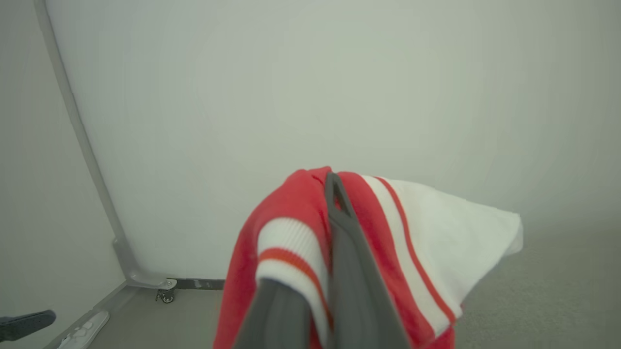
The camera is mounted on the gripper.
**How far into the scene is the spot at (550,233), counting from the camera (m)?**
0.616 metres, roughly.

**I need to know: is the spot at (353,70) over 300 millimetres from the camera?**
yes

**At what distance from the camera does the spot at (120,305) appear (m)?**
It's roughly 0.859 metres from the lens.

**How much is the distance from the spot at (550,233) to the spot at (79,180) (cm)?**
Somewhere around 139.8 centimetres.

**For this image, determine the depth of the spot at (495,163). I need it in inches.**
23.0 inches, roughly.

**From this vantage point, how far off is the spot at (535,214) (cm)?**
I'd estimate 60.9 centimetres.

